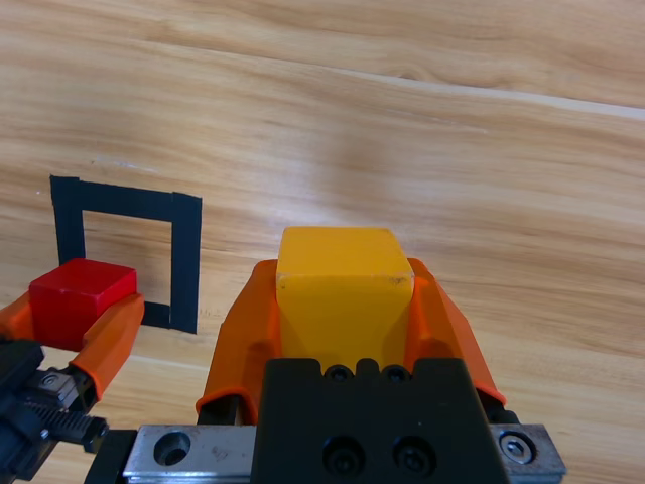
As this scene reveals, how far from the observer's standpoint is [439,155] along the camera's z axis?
23.7 cm

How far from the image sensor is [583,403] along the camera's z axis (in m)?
0.288

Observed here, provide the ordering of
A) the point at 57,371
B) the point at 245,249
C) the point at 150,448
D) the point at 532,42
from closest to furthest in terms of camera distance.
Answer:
the point at 150,448 → the point at 57,371 → the point at 532,42 → the point at 245,249

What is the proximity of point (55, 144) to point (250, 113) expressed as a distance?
0.424 ft

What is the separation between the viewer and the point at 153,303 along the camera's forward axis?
28.3cm

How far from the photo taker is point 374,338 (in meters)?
0.122

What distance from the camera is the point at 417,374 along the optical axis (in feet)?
0.263

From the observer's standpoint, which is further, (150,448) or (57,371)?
(57,371)

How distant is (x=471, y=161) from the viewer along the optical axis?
237 millimetres

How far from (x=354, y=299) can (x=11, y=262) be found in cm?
28.4

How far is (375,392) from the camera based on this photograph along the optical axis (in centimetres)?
7.5

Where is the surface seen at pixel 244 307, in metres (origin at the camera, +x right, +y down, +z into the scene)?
(-0.023, 0.016, 0.115)

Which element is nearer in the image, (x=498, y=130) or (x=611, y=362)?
(x=498, y=130)

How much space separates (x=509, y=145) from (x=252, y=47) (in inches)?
6.31

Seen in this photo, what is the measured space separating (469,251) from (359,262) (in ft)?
0.518

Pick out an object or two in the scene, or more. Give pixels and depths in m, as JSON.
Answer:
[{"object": "yellow cube", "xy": [343, 281], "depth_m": 0.115}]

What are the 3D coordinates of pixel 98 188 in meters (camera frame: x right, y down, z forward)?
(-0.148, -0.041, 0.258)

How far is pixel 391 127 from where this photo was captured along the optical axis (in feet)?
0.767
